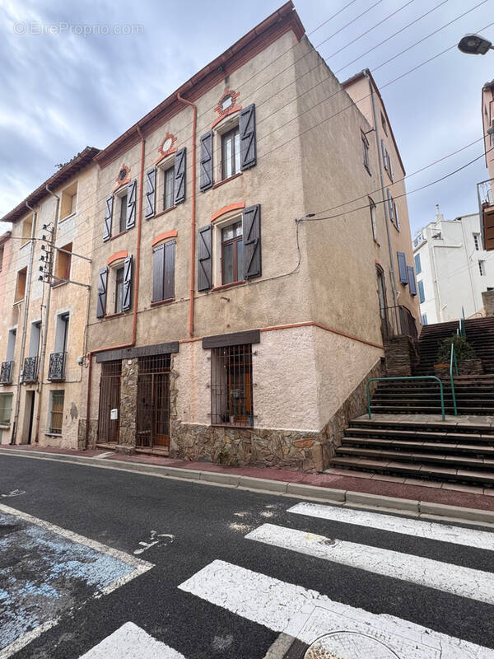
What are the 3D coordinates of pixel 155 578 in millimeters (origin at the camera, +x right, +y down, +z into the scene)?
(-839, 2277, 3080)

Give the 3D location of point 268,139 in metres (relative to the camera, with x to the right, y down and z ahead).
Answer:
(0.58, -5.08, 9.02)

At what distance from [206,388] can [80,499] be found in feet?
13.0

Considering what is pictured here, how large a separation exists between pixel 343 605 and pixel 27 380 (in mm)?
16905

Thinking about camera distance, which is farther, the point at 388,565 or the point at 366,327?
the point at 366,327

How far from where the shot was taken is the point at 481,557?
11.1 feet

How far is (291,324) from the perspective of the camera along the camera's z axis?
7676mm

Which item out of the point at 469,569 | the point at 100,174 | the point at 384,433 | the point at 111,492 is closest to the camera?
the point at 469,569

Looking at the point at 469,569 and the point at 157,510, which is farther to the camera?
the point at 157,510

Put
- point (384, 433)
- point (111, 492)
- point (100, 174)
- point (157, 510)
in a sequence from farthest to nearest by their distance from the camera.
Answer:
point (100, 174) > point (384, 433) > point (111, 492) > point (157, 510)

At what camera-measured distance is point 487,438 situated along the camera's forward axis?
20.2 ft

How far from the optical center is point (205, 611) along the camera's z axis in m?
2.59

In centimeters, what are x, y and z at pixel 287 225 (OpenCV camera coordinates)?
(100, -255, 825)

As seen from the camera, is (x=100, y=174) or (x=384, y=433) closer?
(x=384, y=433)

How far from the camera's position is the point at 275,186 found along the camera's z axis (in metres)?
8.66

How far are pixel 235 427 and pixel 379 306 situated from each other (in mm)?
7393

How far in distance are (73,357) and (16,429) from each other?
19.4 ft

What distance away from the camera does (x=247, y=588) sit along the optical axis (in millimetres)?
2883

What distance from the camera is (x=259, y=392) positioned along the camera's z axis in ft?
25.8

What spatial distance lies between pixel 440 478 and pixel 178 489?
462cm

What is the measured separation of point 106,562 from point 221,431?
5053mm

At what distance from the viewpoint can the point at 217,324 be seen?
9047 millimetres

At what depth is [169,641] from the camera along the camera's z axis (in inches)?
90.1
